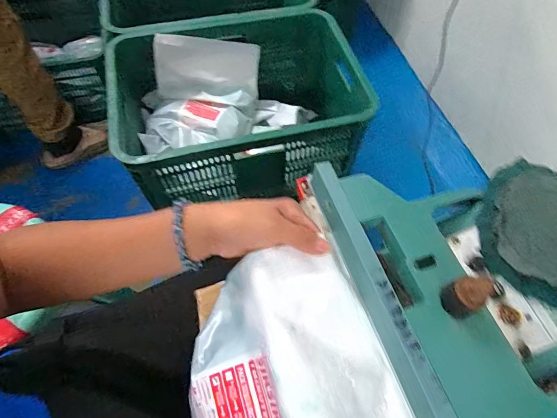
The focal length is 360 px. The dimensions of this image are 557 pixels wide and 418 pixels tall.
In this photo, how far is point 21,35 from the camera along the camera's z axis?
3.305 feet

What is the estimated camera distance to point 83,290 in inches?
14.09

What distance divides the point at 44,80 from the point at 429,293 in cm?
124.1

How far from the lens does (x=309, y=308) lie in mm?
331

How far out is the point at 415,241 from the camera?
14.26 inches

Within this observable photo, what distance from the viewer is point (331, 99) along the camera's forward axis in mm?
1016

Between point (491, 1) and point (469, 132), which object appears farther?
point (469, 132)

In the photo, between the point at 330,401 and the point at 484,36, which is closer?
the point at 330,401

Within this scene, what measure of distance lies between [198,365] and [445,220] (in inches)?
12.39

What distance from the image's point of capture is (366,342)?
1.169 feet

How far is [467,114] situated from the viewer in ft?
3.671

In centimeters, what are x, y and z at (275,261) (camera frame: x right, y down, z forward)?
(-0.2, 4.8, 33.8)

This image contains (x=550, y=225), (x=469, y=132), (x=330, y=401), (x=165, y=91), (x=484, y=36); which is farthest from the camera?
(x=469, y=132)

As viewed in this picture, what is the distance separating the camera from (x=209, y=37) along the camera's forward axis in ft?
2.679

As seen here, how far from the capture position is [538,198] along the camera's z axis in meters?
0.369

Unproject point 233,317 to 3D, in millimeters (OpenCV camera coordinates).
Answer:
(-45, 110, 380)

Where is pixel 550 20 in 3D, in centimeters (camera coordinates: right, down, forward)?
(73.4, -50.8, 87.9)

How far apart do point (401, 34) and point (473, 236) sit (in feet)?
4.438

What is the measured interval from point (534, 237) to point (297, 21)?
71.6cm

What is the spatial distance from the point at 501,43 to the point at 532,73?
0.410ft

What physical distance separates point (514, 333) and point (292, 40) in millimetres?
793

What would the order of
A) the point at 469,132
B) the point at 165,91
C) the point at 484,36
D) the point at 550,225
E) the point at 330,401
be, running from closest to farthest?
1. the point at 330,401
2. the point at 550,225
3. the point at 165,91
4. the point at 484,36
5. the point at 469,132

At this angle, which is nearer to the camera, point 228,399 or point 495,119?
point 228,399
